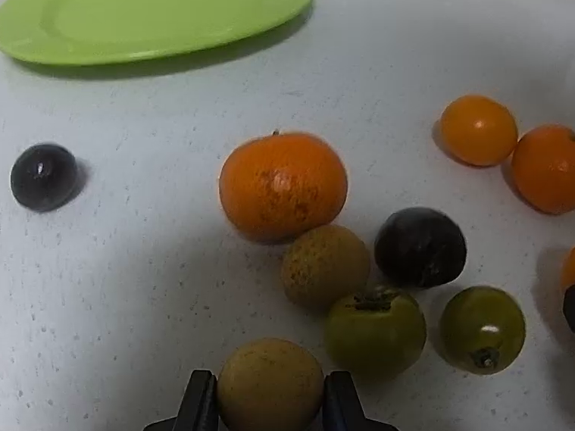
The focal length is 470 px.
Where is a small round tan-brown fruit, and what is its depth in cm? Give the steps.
Location: (268, 389)
Opposite edges: (217, 391), (322, 391)
Apparent size = 322 - 217 = 105 px
Actual size: about 2.4 cm
Depth = focal length * actual size / apparent size = 470 * 2.4 / 105 = 10.7 cm
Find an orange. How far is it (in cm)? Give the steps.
Location: (285, 181)
Opposite edges: (222, 205), (342, 165)
Apparent size = sqrt((342 - 222)^2 + (205 - 165)^2) = 126 px
Actual size: about 4.0 cm
Depth = focal length * actual size / apparent size = 470 * 4.0 / 126 = 14.9 cm
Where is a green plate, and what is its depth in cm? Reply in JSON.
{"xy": [151, 0], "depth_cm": 27.5}
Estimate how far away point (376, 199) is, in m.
0.180
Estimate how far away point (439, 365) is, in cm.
14.0
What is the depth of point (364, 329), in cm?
12.1
